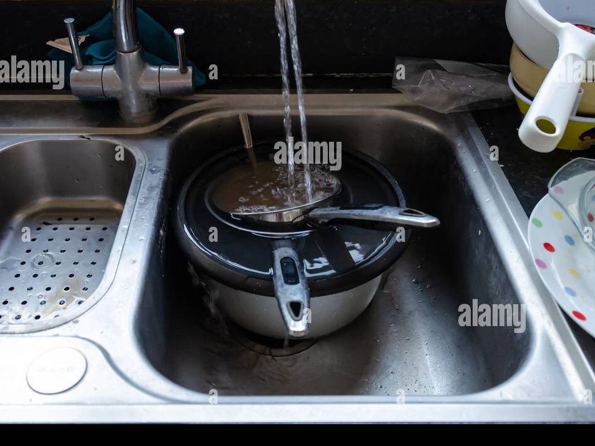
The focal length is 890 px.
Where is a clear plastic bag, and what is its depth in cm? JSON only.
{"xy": [452, 84], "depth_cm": 105.4}
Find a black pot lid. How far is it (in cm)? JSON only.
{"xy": [313, 244], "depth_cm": 88.4}
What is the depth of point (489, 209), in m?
0.897
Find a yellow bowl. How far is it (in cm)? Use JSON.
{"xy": [578, 124], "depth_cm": 92.6}
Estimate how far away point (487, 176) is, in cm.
94.0
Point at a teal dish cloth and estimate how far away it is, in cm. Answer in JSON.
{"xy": [107, 47], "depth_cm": 102.4}
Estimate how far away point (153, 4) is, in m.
1.052
